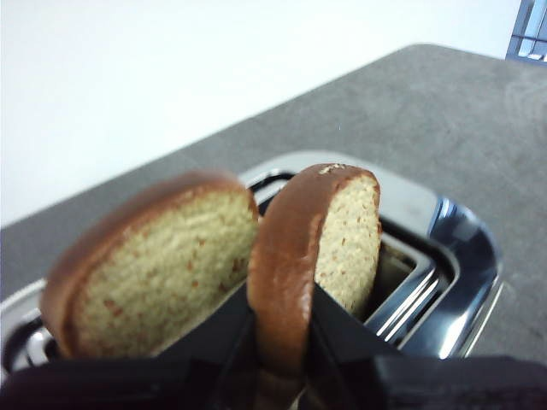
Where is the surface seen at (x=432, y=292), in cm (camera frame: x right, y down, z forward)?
(6.6, 3.8, 16.8)

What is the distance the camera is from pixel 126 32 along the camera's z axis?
1.695 ft

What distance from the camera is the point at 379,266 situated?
0.191 m

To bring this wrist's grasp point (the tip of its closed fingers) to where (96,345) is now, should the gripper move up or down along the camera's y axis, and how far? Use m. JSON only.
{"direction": "down", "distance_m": 0.028}

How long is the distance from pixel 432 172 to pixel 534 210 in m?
0.132

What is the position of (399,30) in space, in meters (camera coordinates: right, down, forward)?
(0.280, -0.411, 0.913)

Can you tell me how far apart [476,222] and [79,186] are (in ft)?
1.750

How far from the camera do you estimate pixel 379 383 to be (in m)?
0.053

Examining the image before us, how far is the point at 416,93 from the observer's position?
2.467 ft

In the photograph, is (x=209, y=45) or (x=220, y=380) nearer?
(x=220, y=380)

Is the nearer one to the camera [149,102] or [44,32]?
[44,32]

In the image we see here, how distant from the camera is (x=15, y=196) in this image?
512 millimetres

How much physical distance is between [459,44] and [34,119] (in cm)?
112.1

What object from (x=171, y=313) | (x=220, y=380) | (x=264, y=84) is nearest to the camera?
(x=220, y=380)

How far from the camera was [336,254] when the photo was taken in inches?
5.99

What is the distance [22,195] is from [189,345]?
21.32 inches

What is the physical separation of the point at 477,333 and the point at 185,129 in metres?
0.564

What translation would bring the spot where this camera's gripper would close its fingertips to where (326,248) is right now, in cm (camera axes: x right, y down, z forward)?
(1.7, -1.1, 1.2)

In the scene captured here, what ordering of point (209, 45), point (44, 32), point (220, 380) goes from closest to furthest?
point (220, 380) → point (44, 32) → point (209, 45)

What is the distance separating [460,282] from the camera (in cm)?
17.2

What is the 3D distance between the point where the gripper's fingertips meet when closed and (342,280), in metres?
0.039

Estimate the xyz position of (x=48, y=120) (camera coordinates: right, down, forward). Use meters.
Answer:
(-0.296, -0.110, 0.499)

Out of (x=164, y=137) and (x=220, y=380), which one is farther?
(x=164, y=137)

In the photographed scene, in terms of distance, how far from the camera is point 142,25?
1.724ft

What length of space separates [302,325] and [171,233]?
0.092 metres

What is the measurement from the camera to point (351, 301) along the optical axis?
17.3 centimetres

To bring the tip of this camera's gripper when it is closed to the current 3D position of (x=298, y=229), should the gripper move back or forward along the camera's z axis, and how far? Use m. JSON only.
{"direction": "back", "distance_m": 0.036}
